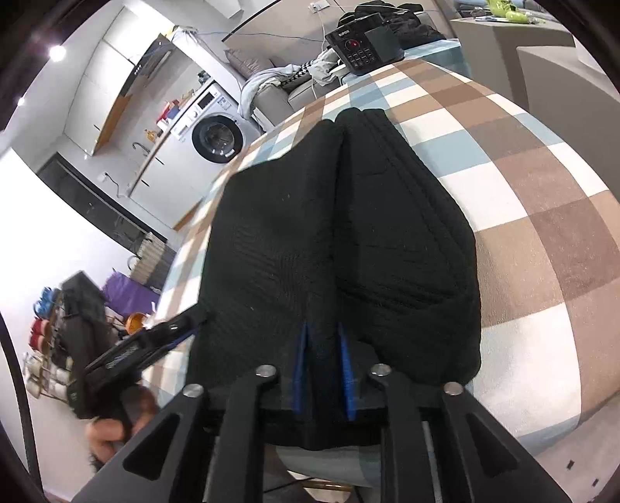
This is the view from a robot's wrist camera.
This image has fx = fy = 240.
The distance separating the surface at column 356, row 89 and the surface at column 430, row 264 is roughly 48.6 cm.
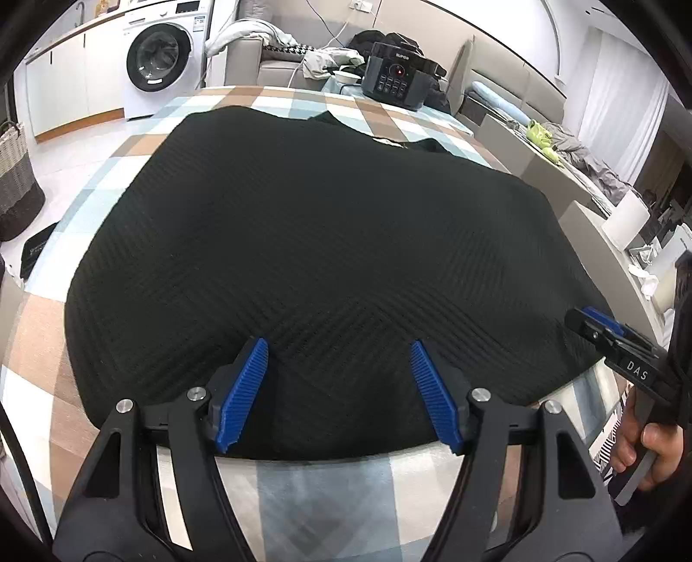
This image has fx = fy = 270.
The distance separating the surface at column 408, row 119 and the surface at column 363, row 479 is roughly 62.8 cm.
